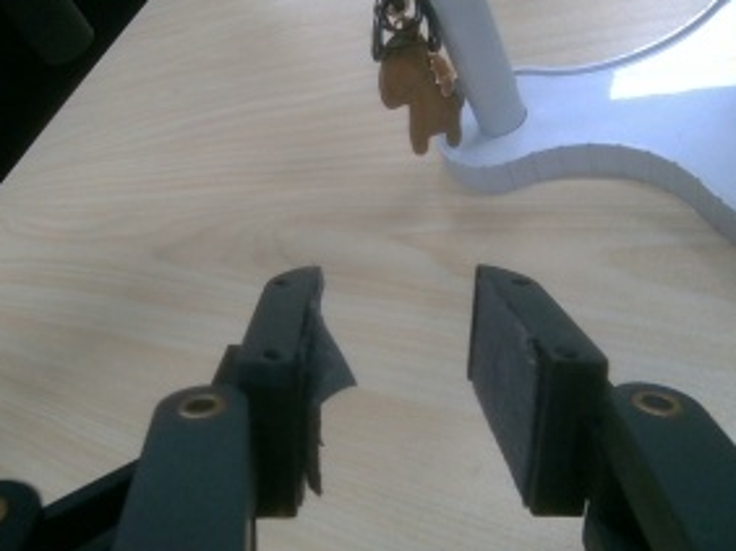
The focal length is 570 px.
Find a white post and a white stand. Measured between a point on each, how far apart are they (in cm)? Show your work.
White post: pixel (491, 110), depth ~ 22.2 cm
White stand: pixel (682, 118), depth ~ 18.9 cm
Difference across the image ~ 5.7 cm
Depth difference = 22.2 - 18.9 = 3.3 cm
Total distance = sqrt(difference across the image**2 + depth difference**2) = sqrt(5.7**2 + 3.3**2) = 6.6 cm
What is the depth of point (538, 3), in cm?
28.9
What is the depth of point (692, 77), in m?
0.196
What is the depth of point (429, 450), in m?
0.186
